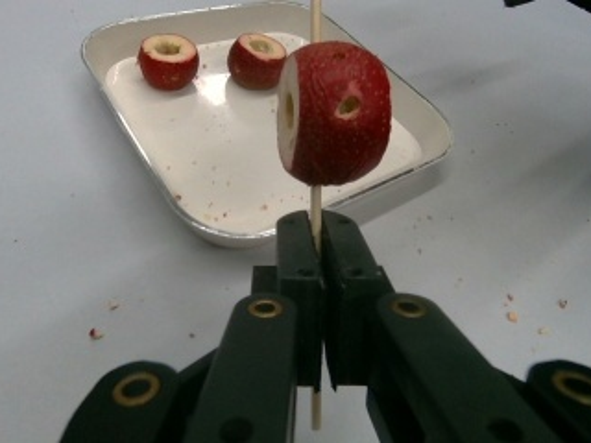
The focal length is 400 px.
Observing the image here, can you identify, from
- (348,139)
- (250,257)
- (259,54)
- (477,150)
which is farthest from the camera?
(477,150)

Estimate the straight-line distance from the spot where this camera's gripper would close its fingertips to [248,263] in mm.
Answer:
48

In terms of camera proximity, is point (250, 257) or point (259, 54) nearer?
point (250, 257)

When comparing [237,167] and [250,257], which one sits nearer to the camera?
[250,257]

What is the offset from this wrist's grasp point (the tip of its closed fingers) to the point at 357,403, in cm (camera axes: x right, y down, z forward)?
(1.8, 5.2, 1.9)

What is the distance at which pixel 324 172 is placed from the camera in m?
0.078

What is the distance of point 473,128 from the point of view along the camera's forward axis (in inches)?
9.81

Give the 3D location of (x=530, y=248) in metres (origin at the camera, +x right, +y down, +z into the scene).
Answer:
(0.112, 0.013, 0.197)

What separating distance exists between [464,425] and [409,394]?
0.011m

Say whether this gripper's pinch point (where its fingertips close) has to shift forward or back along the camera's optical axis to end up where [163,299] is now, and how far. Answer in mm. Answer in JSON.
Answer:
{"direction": "forward", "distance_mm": 26}

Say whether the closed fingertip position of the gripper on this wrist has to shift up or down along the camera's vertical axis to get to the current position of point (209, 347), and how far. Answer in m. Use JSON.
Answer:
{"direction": "down", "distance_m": 0.035}

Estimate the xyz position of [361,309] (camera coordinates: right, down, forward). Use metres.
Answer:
(0.012, 0.016, 0.072)

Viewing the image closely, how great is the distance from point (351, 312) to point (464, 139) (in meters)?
0.200

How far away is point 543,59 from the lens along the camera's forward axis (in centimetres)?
33.0

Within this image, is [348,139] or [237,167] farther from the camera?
[237,167]

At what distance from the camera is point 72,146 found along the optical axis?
17.1 centimetres

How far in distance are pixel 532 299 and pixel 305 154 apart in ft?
0.492

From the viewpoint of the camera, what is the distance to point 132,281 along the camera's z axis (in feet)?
0.462

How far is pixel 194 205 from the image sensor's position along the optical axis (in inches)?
6.45

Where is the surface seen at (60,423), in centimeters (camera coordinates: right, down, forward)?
(-6.8, 5.8, 11.1)

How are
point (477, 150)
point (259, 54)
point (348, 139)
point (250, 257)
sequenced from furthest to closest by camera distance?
point (477, 150) → point (259, 54) → point (250, 257) → point (348, 139)

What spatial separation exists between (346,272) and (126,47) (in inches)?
7.74

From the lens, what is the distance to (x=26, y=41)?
20.6 cm

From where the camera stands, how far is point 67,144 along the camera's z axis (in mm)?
171

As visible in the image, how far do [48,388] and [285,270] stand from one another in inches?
3.58

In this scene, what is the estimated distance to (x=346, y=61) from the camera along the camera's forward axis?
71 mm
